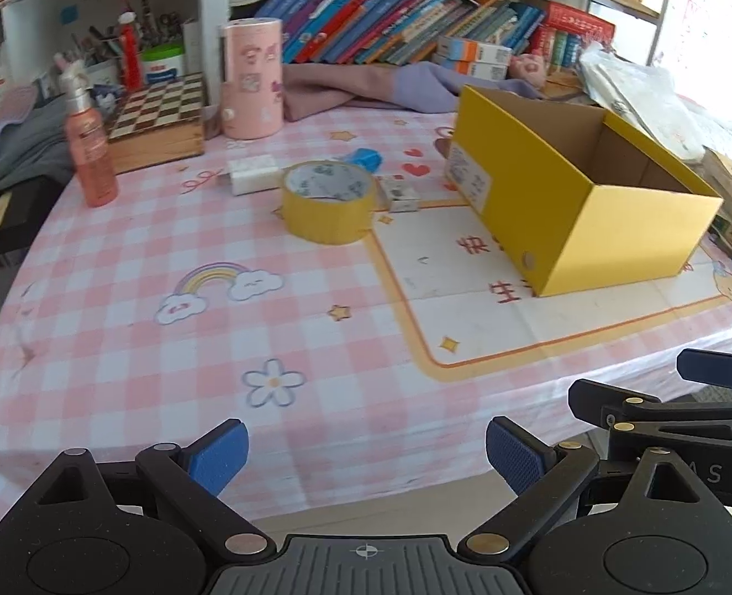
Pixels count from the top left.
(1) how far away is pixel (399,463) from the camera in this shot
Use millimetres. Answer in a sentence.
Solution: Pixel (399,463) sits 314 mm from the camera.
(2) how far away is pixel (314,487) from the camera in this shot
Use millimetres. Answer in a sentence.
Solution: Pixel (314,487) sits 318 mm from the camera.
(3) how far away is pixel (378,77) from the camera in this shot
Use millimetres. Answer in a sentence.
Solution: Pixel (378,77) sits 608 mm from the camera.
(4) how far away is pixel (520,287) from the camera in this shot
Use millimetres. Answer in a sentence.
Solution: Pixel (520,287) sits 352 mm from the camera.
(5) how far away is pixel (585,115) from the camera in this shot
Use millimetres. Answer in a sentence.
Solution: Pixel (585,115) sits 457 mm from the camera.
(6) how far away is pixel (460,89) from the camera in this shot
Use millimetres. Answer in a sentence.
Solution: Pixel (460,89) sits 678 mm from the camera.
